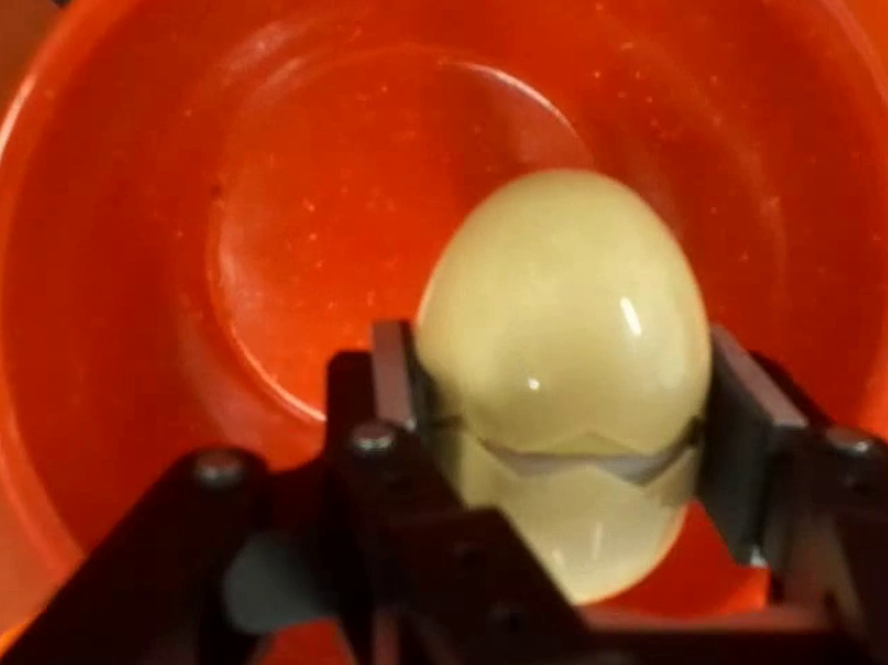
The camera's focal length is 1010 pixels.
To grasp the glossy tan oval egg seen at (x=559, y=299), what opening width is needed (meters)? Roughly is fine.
0.04 m.
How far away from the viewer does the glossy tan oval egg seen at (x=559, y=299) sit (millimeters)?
142 mm.
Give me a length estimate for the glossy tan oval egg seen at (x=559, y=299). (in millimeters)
63 mm.
